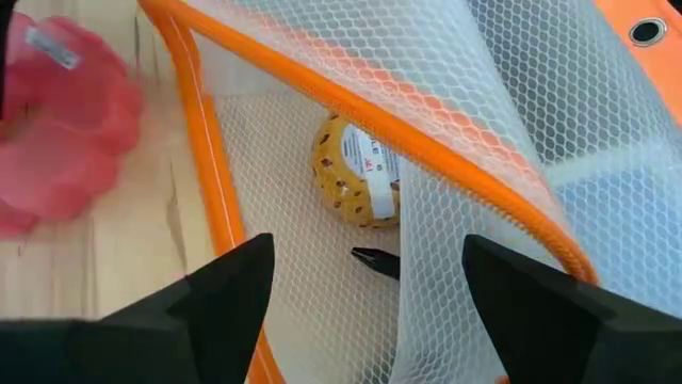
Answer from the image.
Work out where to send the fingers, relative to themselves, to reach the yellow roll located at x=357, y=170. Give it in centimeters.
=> left by 0.2 centimetres / up by 1.0 centimetres / forward by 5.5 centimetres
